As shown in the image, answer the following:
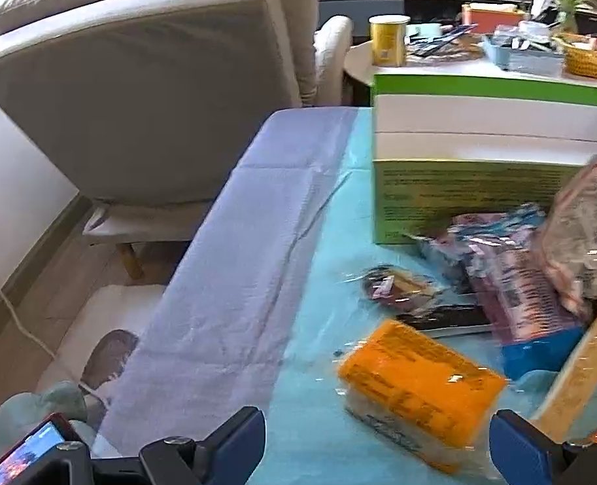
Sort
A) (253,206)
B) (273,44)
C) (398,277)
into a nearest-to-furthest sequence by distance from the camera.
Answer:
(398,277) < (253,206) < (273,44)

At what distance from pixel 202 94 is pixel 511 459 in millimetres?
744

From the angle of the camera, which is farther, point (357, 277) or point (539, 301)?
point (357, 277)

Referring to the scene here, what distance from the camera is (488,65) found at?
1.04 meters

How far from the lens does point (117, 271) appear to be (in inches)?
48.59

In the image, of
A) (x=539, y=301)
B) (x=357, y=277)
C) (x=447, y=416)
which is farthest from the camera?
(x=357, y=277)

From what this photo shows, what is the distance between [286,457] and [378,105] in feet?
1.24

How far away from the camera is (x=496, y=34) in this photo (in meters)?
1.03

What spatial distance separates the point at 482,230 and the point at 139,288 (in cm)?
101.6

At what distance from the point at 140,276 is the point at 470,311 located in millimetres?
1048

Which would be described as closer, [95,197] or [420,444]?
[420,444]

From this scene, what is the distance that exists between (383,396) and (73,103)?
78.0cm

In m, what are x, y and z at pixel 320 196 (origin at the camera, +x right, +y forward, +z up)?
(0.018, 0.417, 0.039)

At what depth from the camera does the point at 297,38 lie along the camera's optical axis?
0.77m

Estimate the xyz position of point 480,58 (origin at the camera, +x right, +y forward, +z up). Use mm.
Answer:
(432, 1095, 468)

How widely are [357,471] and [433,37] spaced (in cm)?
116.3

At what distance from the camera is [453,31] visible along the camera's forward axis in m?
1.16

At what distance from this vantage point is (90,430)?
581 mm

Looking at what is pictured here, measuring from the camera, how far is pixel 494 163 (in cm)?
30.2

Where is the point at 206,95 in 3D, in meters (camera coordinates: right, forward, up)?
(-0.153, 0.761, 0.237)

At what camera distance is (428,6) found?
7.293 ft

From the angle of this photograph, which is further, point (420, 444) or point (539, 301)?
point (539, 301)

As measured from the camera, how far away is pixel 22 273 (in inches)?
47.33
